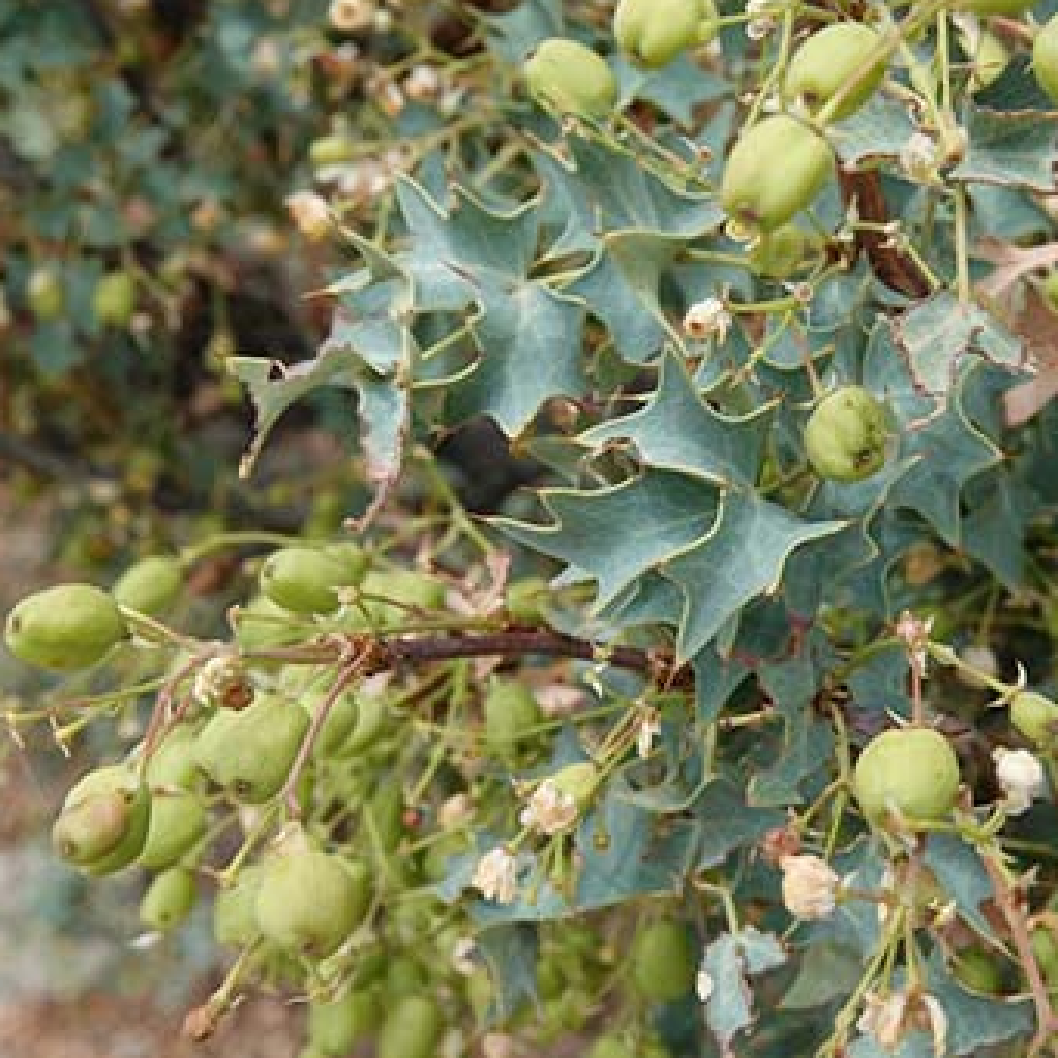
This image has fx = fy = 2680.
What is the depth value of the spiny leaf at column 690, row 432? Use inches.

9.2

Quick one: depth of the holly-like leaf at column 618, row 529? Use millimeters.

235

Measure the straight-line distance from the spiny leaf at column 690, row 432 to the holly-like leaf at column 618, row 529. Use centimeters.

1.1

